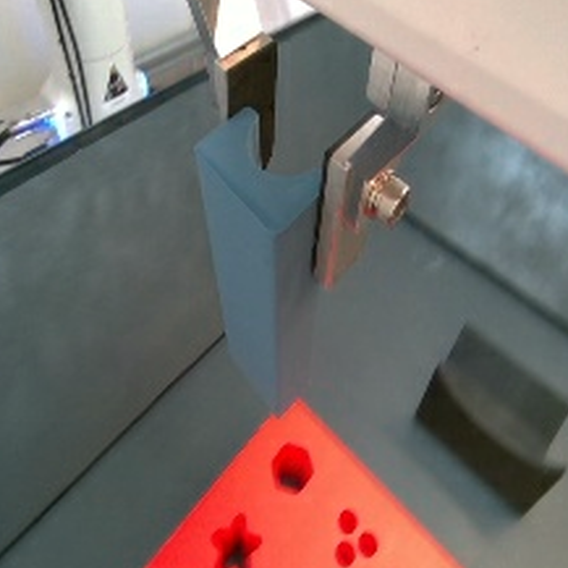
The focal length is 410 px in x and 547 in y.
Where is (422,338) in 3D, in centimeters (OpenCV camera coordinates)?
(17.1, 5.1, 51.6)

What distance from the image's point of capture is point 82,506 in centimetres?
37.2

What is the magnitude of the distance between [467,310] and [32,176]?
51.8 centimetres

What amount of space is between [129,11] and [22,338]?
65.4 cm

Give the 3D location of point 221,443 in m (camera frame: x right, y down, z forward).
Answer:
(-0.065, 0.124, 0.420)

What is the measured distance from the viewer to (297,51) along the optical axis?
57.4cm

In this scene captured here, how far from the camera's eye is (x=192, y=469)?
40.2 cm

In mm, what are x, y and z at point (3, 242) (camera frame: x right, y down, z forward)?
(-254, -29, 357)

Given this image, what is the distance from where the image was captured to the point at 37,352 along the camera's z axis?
368mm

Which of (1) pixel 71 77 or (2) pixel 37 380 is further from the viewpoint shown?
(1) pixel 71 77

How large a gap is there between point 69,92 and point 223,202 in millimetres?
562

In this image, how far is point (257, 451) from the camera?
365 millimetres

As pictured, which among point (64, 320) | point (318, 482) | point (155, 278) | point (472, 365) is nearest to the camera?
point (318, 482)

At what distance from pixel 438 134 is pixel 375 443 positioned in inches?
14.64

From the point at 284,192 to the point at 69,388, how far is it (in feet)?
1.13

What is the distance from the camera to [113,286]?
0.41 meters

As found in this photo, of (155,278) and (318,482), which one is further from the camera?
(155,278)

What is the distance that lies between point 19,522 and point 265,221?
0.37 m

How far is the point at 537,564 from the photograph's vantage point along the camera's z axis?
384mm

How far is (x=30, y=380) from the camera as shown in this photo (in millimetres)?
362

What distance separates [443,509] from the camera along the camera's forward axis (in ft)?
1.32

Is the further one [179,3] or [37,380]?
[179,3]

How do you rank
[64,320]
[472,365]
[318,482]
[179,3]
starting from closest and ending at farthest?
[318,482] → [64,320] → [472,365] → [179,3]
